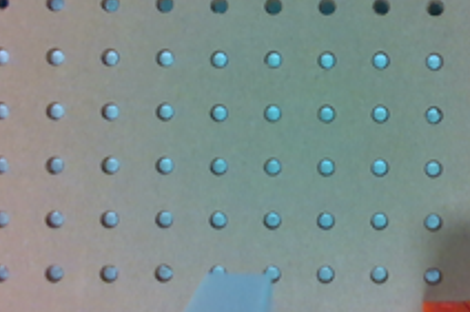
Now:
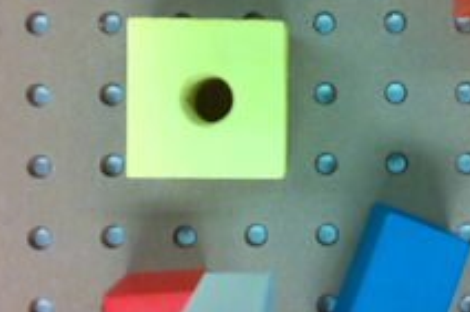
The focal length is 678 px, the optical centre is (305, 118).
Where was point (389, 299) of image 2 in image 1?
out of view
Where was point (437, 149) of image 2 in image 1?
out of view
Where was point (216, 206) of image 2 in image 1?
out of view
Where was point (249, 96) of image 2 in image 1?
out of view
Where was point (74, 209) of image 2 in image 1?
out of view
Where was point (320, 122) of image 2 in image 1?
out of view
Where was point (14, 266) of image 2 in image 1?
out of view
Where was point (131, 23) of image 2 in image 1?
out of view
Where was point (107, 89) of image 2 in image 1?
out of view
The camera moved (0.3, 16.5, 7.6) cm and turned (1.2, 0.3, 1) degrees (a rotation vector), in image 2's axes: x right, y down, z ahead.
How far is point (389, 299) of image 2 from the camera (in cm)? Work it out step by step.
Same point in image 1: out of view, so can't triangulate
Estimated depth ≈ 21.2 cm
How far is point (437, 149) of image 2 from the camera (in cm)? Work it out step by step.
Same point in image 1: out of view, so can't triangulate
Estimated depth ≈ 24.3 cm
